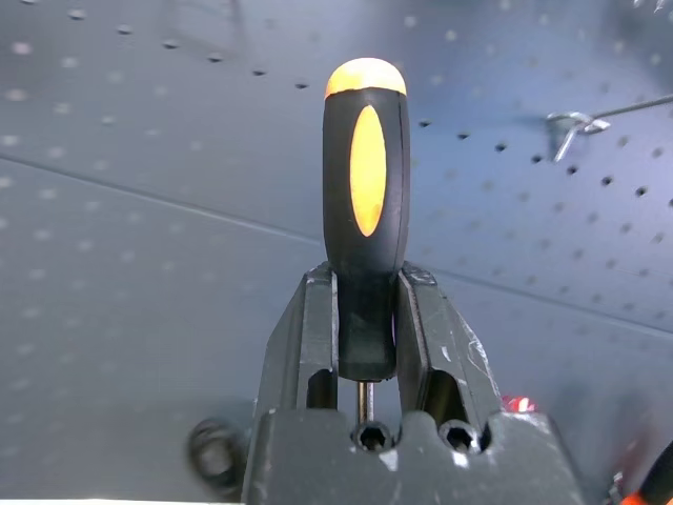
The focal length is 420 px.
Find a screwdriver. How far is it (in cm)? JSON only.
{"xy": [365, 211], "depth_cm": 10.8}
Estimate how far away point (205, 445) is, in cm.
23.8
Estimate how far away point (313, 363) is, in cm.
8.2
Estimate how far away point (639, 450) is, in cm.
29.5
